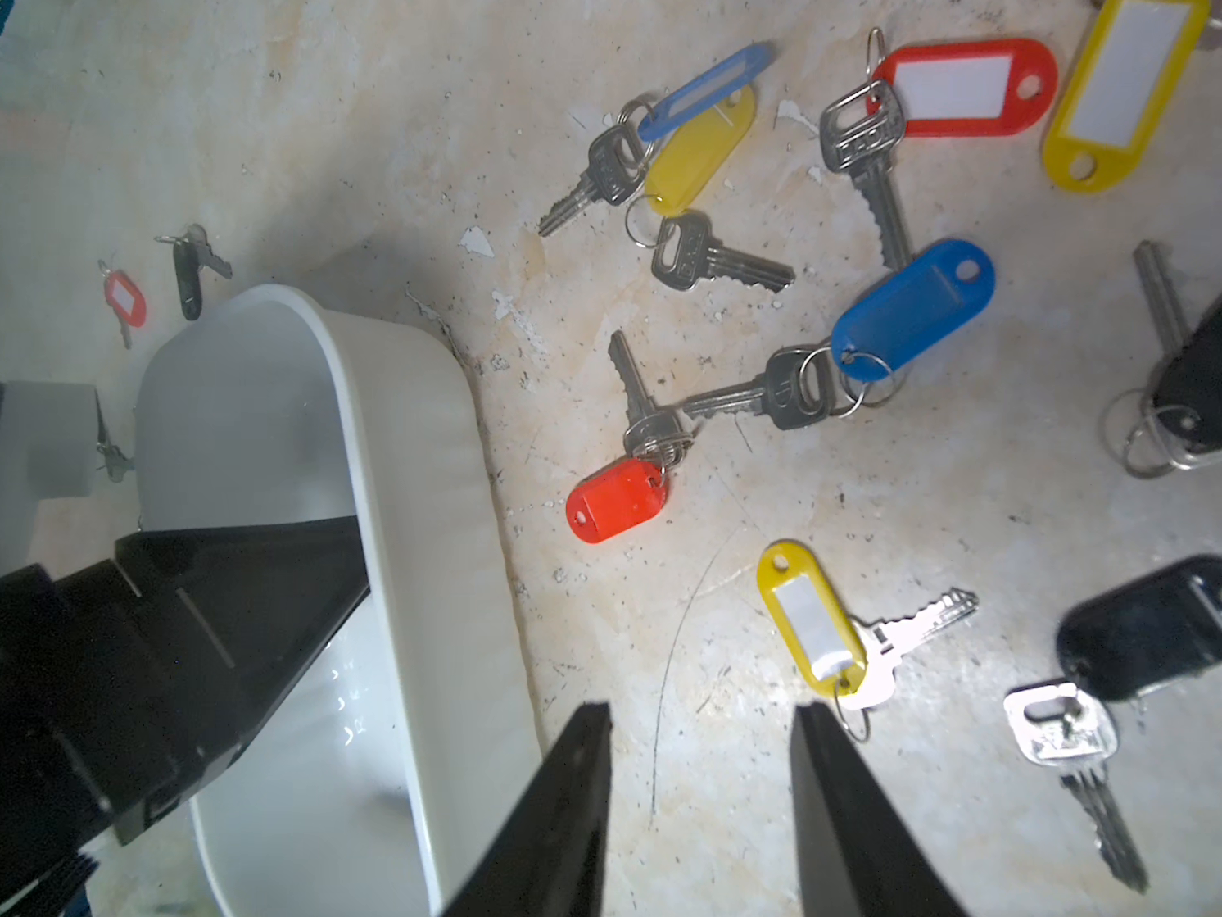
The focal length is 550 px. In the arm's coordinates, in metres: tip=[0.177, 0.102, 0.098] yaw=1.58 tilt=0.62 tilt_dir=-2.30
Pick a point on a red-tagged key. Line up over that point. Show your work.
Red-tagged key: pixel (619, 499)
Going straight down, the gripper lands at: (813, 577)
Offset right in the image ≈ -0.073 m
Offset up in the image ≈ 0.017 m
Image right, in the arm's axes = (cos(yaw), sin(yaw)) = (cos(1.58), sin(1.58)) = (-0.009, 1.000)
Image up, in the arm's axes = (-sin(yaw), cos(yaw)) = (-1.000, -0.009)
Move = offset right × image right + offset up × image up = -0.073 × (-0.009, 1.000) + 0.017 × (-1.000, -0.009) = (-0.016, -0.073) m
New position = tip + move = (0.177, 0.102) + (-0.016, -0.073) = (0.161, 0.029) m
Length of the move = √((-0.016)² + (-0.073)²) = 0.075 m
Lined up to begin with (within 0.02 m)? 0.075 ≥ 0.02, so no
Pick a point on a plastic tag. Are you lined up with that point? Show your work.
Plastic tag: pixel (935, 294)
Going straight down, the gripper lands at: (813, 577)
Offset right in the image ≈ 0.033 m
Offset up in the image ≈ 0.081 m
Image right, in the arm's axes = (cos(yaw), sin(yaw)) = (cos(1.58), sin(1.58)) = (-0.009, 1.000)
Image up, in the arm's axes = (-sin(yaw), cos(yaw)) = (-1.000, -0.009)
Move = offset right × image right + offset up × image up = 0.033 × (-0.009, 1.000) + 0.081 × (-1.000, -0.009) = (-0.081, 0.032) m
New position = tip + move = (0.177, 0.102) + (-0.081, 0.032) = (0.096, 0.134) m
Length of the move = √((-0.081)² + 0.032²) = 0.087 m
Lined up (within 0.02 m)? 0.087 ≥ 0.02, so no
